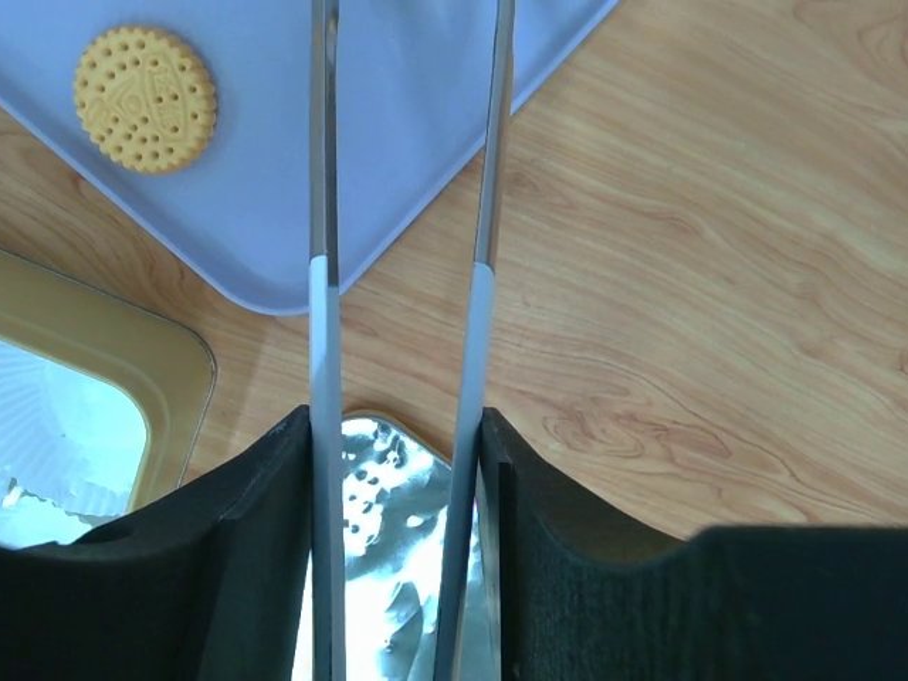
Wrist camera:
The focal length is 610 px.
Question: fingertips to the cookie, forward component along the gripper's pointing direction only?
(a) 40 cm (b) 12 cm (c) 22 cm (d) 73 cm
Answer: b

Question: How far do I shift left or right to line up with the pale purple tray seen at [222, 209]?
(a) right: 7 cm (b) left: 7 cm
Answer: b

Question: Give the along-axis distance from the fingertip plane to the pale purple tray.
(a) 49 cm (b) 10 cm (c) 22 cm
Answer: b

